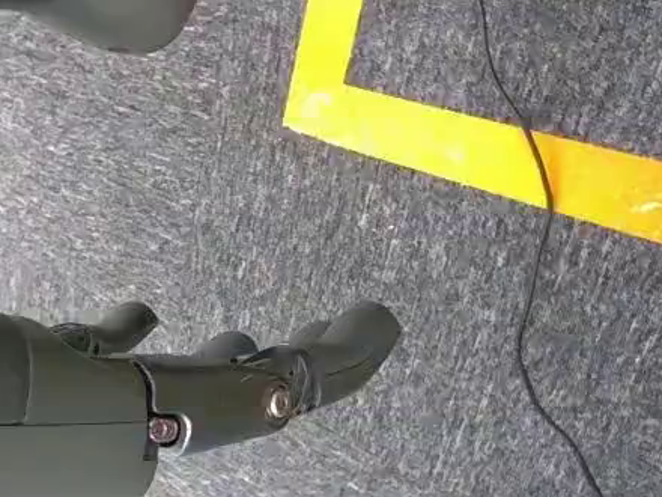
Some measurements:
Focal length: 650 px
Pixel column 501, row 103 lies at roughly 64.9 cm from the camera.
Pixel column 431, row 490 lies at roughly 75.8 cm from the camera.
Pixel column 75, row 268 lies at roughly 97.1 cm from the camera.
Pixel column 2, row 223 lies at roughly 103.6 cm from the camera.
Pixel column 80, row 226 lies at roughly 94.9 cm from the camera.
